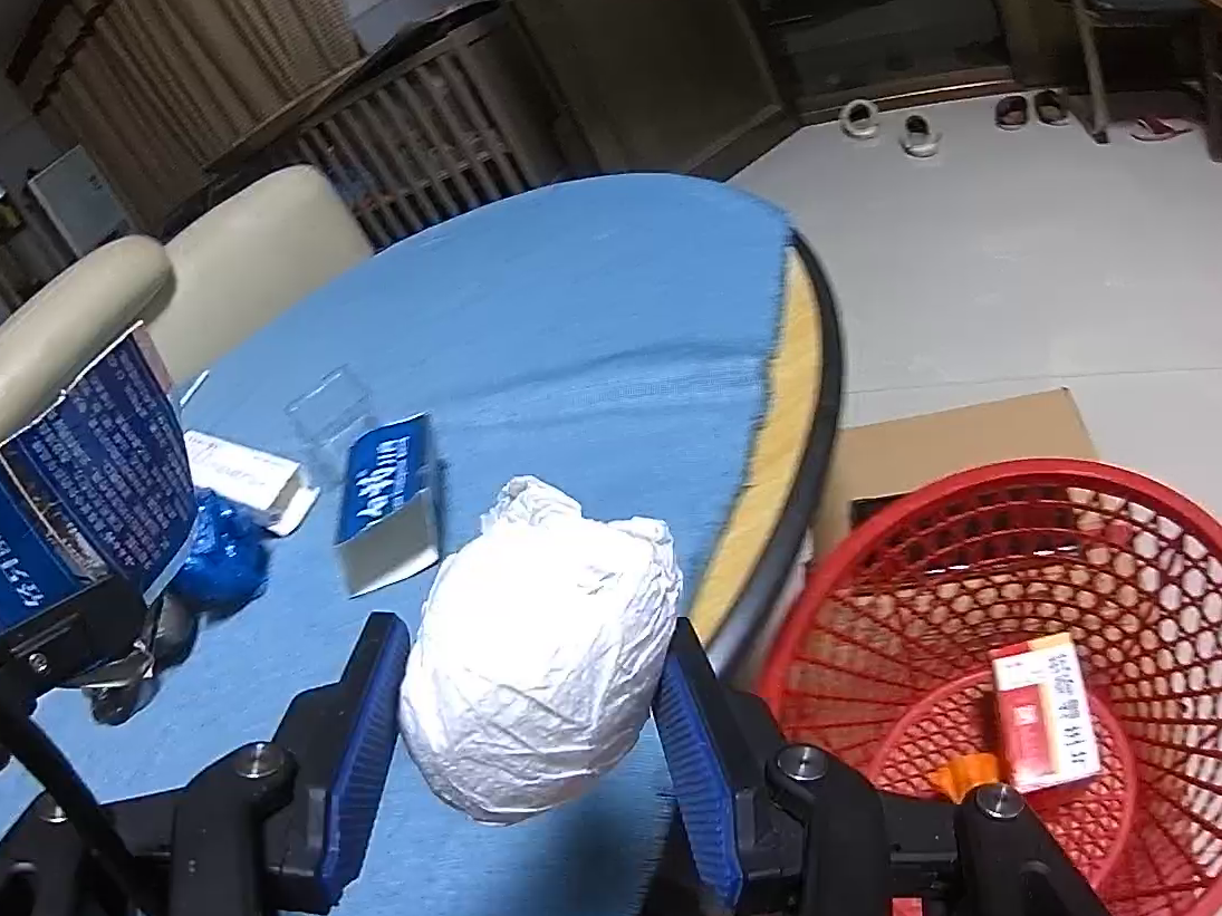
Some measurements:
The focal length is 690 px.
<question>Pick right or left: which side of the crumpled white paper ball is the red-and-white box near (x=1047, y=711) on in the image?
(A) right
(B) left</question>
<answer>(A) right</answer>
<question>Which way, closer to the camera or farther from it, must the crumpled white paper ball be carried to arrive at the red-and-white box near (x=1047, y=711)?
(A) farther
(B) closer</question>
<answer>(A) farther</answer>
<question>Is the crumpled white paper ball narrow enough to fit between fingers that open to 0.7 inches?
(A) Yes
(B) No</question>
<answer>(B) No</answer>
